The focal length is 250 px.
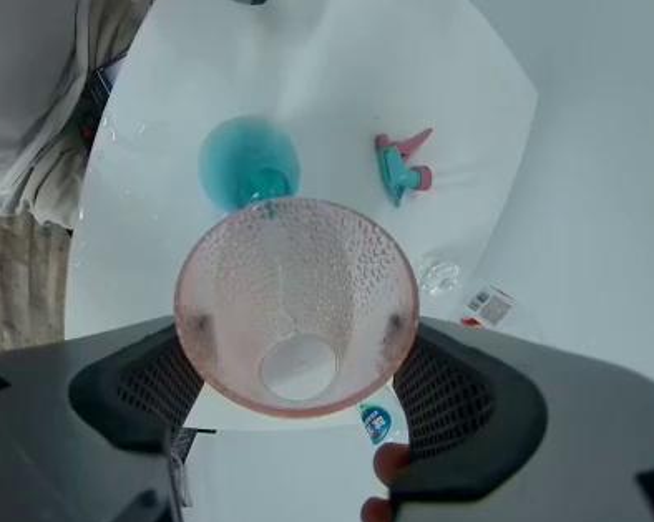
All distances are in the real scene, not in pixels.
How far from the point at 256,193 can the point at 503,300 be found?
30.0 cm

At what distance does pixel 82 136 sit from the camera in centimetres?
27.8

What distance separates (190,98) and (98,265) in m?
0.20

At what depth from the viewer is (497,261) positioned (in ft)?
1.54

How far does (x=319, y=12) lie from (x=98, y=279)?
0.38 metres

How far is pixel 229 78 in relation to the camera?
7.02 inches

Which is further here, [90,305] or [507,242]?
[507,242]

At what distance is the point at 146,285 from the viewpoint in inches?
9.58

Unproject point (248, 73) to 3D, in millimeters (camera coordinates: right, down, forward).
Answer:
(-73, -172, 182)

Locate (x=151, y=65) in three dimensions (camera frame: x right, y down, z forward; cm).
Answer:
(-15.7, -16.6, 14.5)

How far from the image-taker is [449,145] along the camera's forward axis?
0.31 m

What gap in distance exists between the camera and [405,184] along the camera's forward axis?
0.948 feet

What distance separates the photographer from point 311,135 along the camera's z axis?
0.23 meters

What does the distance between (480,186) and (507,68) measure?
0.21 m

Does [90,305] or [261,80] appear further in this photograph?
[90,305]

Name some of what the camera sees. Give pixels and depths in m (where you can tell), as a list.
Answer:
- cup (296, 302)
- container (251, 166): 0.107 m

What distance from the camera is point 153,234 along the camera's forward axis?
221mm

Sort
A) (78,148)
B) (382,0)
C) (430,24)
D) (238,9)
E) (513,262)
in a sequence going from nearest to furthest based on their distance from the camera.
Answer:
(238,9) → (382,0) → (430,24) → (78,148) → (513,262)
